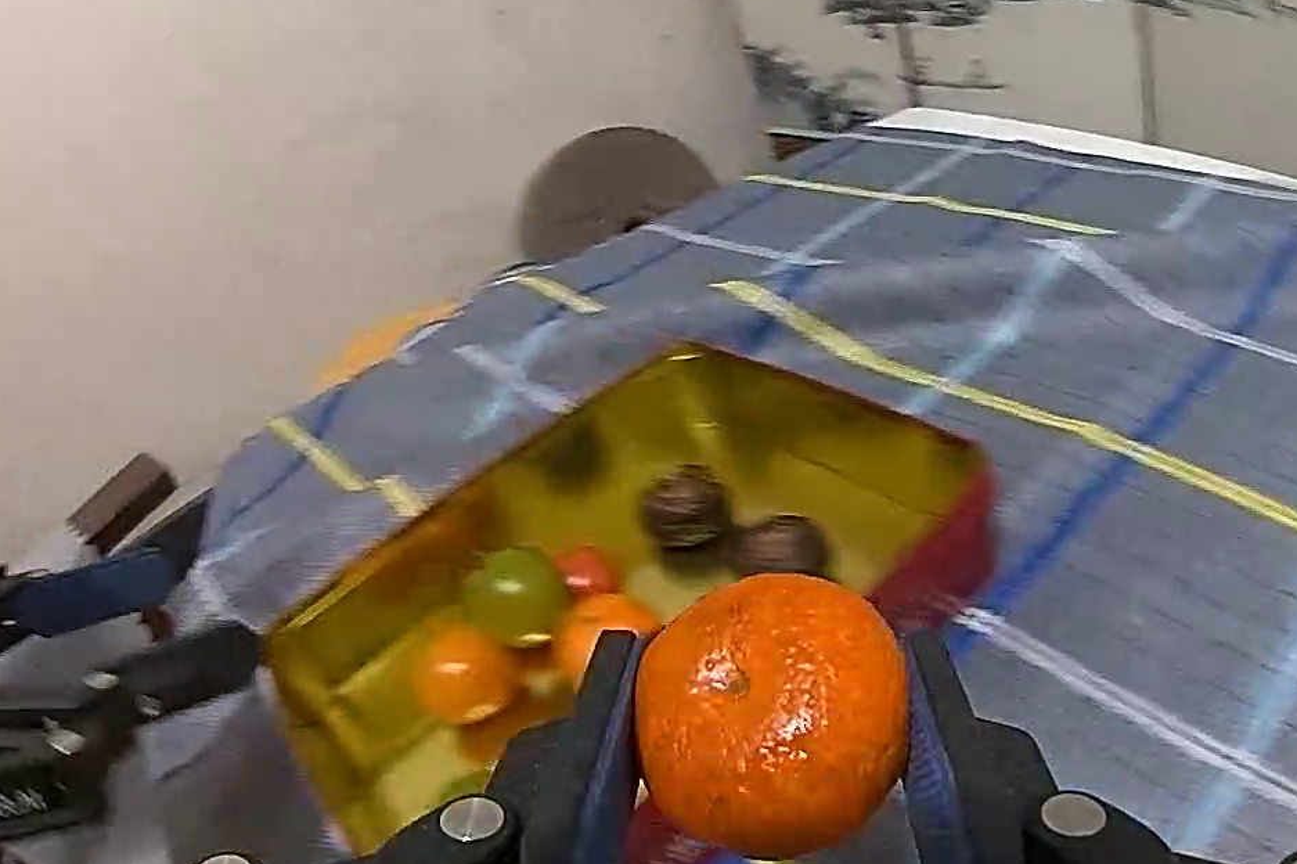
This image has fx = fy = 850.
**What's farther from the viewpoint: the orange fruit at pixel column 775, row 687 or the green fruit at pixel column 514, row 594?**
the green fruit

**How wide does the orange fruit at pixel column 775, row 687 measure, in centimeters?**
3.3 cm

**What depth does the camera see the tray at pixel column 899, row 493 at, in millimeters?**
336 mm

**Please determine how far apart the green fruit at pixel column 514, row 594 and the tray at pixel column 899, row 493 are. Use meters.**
0.153 m

